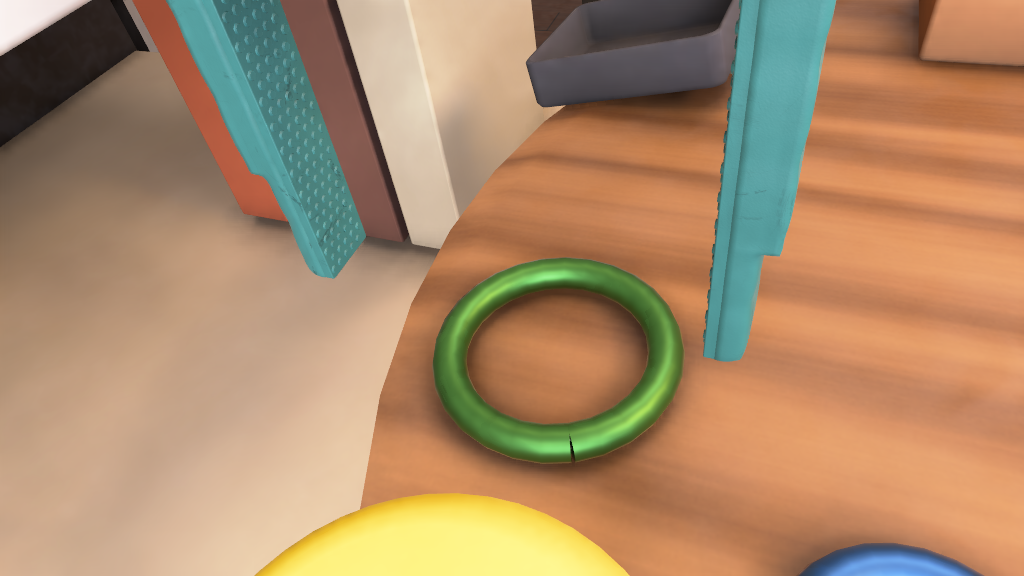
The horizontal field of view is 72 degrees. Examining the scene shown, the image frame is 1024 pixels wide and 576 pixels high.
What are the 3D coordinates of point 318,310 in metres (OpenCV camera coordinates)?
(-0.178, 0.021, 0.646)

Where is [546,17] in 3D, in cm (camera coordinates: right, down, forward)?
(11.5, -90.5, 234.4)

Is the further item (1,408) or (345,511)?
(1,408)

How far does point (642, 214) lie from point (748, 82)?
0.651 feet

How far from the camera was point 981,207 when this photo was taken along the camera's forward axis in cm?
31.3

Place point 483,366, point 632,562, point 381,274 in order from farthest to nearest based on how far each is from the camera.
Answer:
point 381,274 → point 483,366 → point 632,562

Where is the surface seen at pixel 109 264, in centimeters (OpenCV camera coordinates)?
(-42.1, -2.5, 73.3)

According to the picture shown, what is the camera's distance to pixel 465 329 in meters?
0.29

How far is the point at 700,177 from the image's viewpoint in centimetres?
35.2

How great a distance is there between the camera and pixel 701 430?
253 mm

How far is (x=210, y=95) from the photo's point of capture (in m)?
0.63

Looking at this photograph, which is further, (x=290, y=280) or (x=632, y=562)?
(x=290, y=280)

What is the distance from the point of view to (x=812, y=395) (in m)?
0.26

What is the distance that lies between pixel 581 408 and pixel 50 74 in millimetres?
1044

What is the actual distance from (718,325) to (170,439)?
1.676ft

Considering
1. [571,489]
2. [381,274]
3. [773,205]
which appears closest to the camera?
[773,205]

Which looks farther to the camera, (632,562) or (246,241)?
(246,241)

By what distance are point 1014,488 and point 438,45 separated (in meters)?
0.45

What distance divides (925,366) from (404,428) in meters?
0.20

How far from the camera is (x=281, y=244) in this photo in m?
0.72

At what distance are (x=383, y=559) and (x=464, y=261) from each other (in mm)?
286

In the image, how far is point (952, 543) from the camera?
215 mm

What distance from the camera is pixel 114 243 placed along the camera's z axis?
75.7 centimetres
